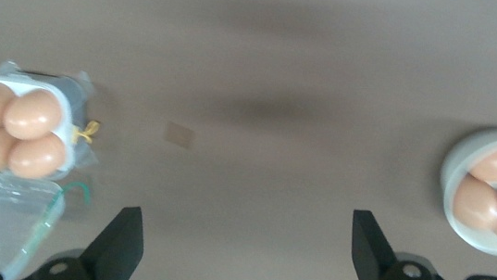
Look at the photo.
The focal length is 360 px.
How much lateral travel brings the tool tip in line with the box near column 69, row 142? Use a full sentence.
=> The sideways correction needed to align the end effector with the box near column 69, row 142 is 191 millimetres left.
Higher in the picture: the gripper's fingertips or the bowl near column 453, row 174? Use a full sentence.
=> In the picture, the bowl near column 453, row 174 appears higher than the gripper's fingertips.
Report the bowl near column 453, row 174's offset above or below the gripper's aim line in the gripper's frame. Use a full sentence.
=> In the gripper's own frame, the vertical correction needed to align with the bowl near column 453, row 174 is 38 millimetres down.
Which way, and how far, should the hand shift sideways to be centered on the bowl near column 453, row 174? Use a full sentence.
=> The left-right offset of the bowl near column 453, row 174 with respect to the end effector is 175 millimetres right.
